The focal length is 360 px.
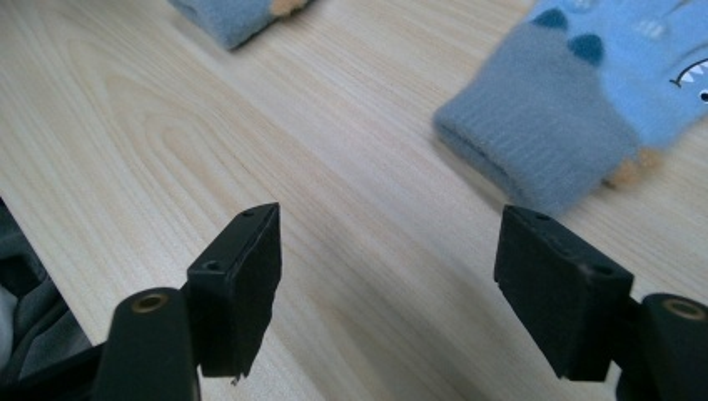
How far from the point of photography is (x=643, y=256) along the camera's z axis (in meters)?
0.117

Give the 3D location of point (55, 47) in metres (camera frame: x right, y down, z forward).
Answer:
(-0.163, -0.083, 0.197)

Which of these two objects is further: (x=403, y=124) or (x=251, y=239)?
(x=403, y=124)

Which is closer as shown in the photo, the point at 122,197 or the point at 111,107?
the point at 122,197

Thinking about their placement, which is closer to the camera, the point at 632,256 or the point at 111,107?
the point at 632,256

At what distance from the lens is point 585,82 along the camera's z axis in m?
0.130

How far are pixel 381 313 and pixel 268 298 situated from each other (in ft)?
0.157

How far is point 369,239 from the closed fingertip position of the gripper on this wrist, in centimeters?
2.1

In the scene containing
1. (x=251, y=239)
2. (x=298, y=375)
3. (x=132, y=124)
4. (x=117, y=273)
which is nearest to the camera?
(x=251, y=239)

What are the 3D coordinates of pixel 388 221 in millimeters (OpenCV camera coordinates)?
(13, 8, 134)

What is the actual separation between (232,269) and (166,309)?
12 millimetres

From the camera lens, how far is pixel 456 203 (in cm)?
13.3

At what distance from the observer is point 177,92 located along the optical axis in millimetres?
172

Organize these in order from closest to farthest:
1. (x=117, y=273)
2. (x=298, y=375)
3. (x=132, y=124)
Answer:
(x=298, y=375), (x=117, y=273), (x=132, y=124)

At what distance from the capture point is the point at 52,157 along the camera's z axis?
167mm

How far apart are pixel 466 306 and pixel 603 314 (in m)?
0.058

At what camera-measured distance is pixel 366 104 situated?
15.5 cm

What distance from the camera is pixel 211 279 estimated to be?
0.065 meters

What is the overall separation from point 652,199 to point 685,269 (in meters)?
0.024

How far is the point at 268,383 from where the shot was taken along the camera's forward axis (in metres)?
0.117

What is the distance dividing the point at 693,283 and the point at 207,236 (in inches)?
6.51

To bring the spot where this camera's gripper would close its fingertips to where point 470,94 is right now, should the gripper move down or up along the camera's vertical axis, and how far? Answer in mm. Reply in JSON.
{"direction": "up", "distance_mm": 46}

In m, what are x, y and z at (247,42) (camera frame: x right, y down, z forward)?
(-0.052, -0.078, 0.180)

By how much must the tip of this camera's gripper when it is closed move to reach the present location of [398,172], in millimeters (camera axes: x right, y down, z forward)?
(9, -17, 28)

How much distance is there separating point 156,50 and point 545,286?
204 mm

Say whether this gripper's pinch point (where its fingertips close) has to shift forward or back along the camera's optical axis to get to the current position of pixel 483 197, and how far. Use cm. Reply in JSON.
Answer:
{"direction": "forward", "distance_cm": 2.0}

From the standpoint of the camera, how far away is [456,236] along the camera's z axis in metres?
0.128
